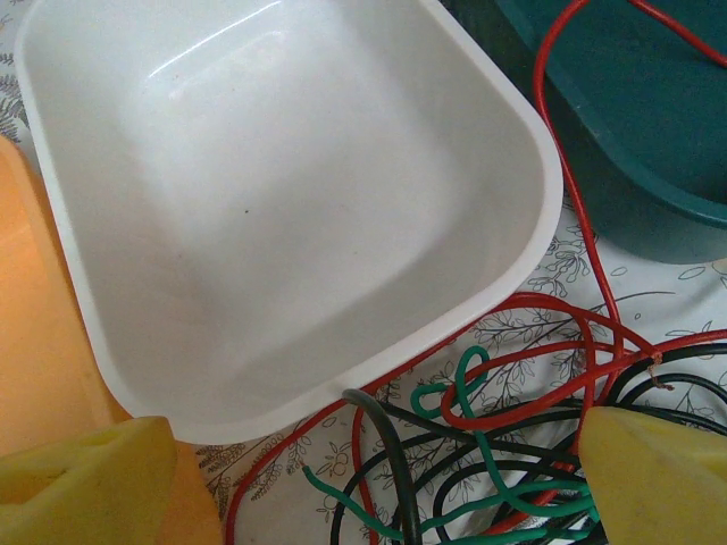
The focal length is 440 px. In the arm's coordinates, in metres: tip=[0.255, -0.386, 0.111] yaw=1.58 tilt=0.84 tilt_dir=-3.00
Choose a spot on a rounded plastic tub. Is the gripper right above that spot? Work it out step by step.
Rounded plastic tub: pixel (637, 101)
Where the gripper would land: (408, 440)
Gap right in the image ≈ 0.115 m
Gap up in the image ≈ 0.145 m
Image right, in the arm's axes = (cos(yaw), sin(yaw)) = (cos(1.58), sin(1.58)) = (-0.009, 1.000)
Image up, in the arm's axes = (-sin(yaw), cos(yaw)) = (-1.000, -0.009)
Move = gap right × image right + gap up × image up = 0.115 × (-0.009, 1.000) + 0.145 × (-1.000, -0.009) = (-0.146, 0.114) m
New position = tip + move = (0.255, -0.386) + (-0.146, 0.114) = (0.109, -0.272) m
Distance to move = √((-0.146)² + 0.114²) = 0.185 m
Lined up (within 0.02 m)? 0.185 ≥ 0.02, so no
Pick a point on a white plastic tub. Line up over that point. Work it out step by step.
White plastic tub: pixel (299, 187)
Where the gripper would land: (408, 440)
Gap right in the image ≈ -0.049 m
Gap up in the image ≈ 0.119 m
Image right, in the arm's axes = (cos(yaw), sin(yaw)) = (cos(1.58), sin(1.58)) = (-0.009, 1.000)
Image up, in the arm's axes = (-sin(yaw), cos(yaw)) = (-1.000, -0.009)
Move = gap right × image right + gap up × image up = -0.049 × (-0.009, 1.000) + 0.119 × (-1.000, -0.009) = (-0.119, -0.050) m
New position = tip + move = (0.255, -0.386) + (-0.119, -0.050) = (0.136, -0.436) m
Distance to move = √((-0.119)² + (-0.050)²) = 0.129 m
Lined up to begin with (within 0.02 m)? 0.129 ≥ 0.02, so no
